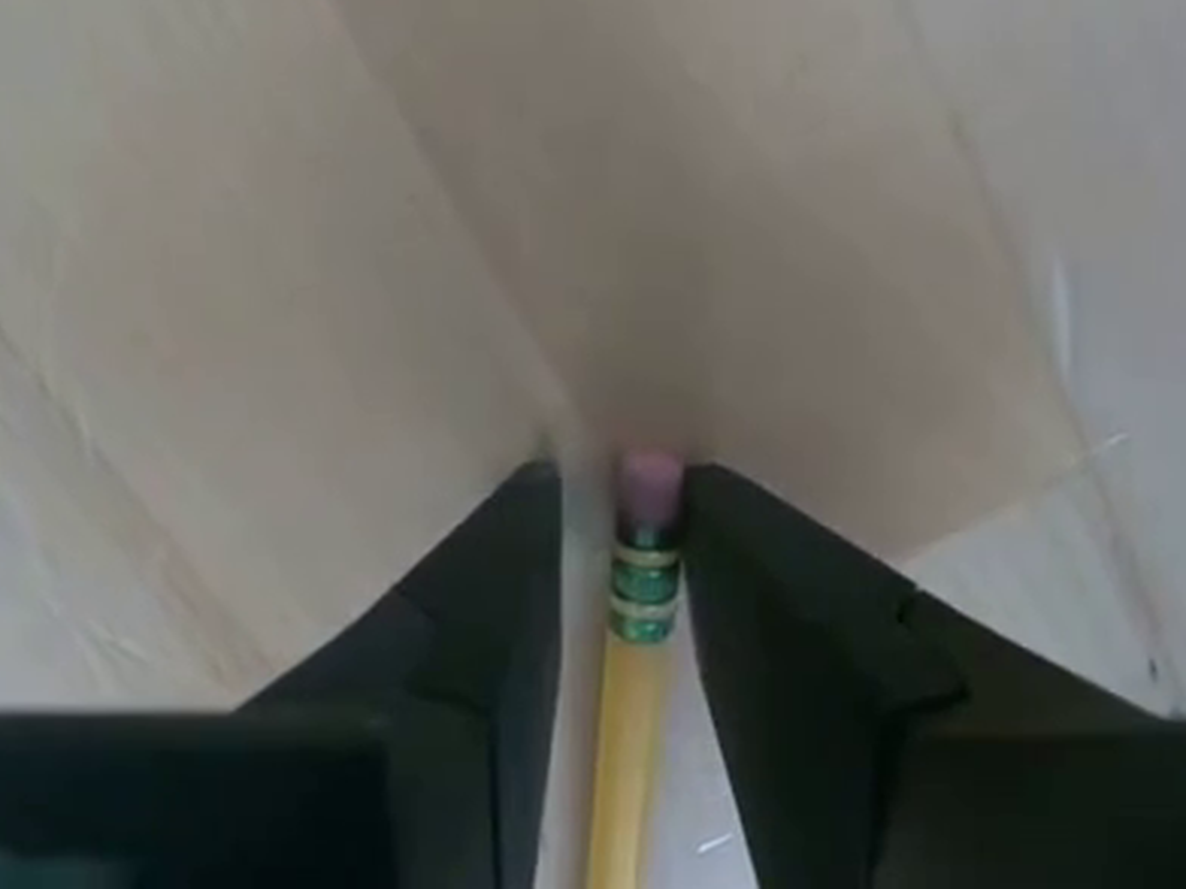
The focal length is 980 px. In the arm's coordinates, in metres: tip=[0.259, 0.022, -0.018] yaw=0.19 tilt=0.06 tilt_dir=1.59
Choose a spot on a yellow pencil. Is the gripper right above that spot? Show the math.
Yellow pencil: at (627, 681)
Going straight down, the gripper lands at: (631, 510)
Gap right in the picture ≈ -0.001 m
Gap up in the picture ≈ -0.020 m
Picture right, in the arm's axes = (cos(yaw), sin(yaw)) = (cos(0.19), sin(0.19)) = (0.982, 0.189)
Picture up, in the arm's axes = (-sin(yaw), cos(yaw)) = (-0.189, 0.982)
Move = gap right × picture right + gap up × picture up = -0.001 × (0.982, 0.189) + (-0.020) × (-0.189, 0.982) = (0.003, -0.020) m
Target = tip + move = (0.259, 0.022) + (0.003, -0.020) = (0.262, 0.002) m
Length of the move = √(0.003² + (-0.020)²) = 0.02022 m
Lined up (within 0.02 m)? 0.02022 ≥ 0.02, so no
